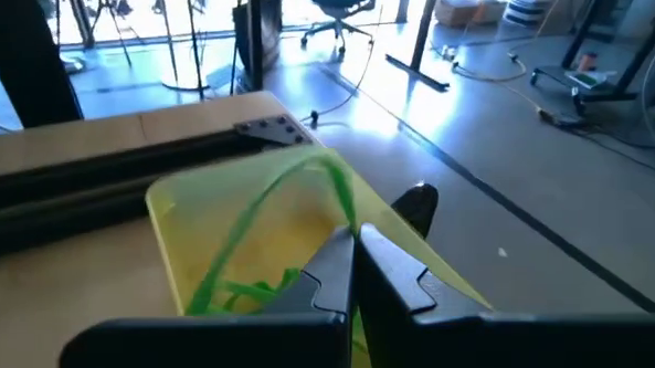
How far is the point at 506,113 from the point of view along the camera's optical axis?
8.246 feet

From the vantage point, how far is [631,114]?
2.504 metres

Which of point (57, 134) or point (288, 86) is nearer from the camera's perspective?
point (57, 134)

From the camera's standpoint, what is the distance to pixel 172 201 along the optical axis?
0.217 meters

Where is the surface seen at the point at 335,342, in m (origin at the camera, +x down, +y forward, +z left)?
(0.015, 0.034, -0.001)

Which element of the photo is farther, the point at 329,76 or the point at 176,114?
the point at 329,76

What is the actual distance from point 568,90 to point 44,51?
3.374 meters

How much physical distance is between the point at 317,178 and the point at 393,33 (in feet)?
12.708

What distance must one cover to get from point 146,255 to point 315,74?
2717 mm

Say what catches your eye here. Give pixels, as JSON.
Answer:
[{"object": "green rubber band", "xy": [339, 184]}]

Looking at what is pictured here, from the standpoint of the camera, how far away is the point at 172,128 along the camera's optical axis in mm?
385

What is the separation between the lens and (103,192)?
0.278 meters

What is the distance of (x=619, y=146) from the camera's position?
224.6 cm

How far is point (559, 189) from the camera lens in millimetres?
1836

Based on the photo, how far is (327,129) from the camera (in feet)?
7.092

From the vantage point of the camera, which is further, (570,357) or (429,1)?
(429,1)

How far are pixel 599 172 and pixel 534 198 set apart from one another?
21.98 inches

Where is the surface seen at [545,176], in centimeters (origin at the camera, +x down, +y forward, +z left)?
(-4.2, 191.9, -116.4)
